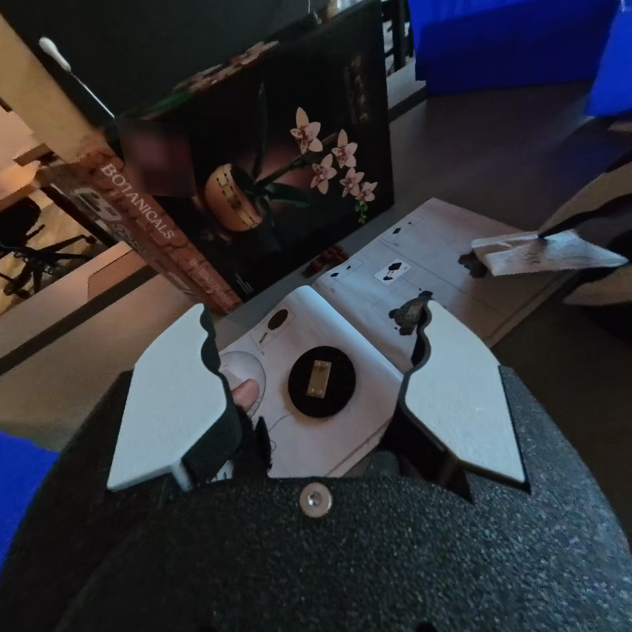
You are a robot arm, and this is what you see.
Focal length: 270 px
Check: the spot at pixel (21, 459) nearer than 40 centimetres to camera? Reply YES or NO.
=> YES
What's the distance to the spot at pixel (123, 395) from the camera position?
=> 7.6 centimetres
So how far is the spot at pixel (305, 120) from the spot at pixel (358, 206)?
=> 11.3 centimetres
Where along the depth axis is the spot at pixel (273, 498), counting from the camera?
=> 5.0 centimetres
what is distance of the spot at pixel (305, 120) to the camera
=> 23.3 centimetres
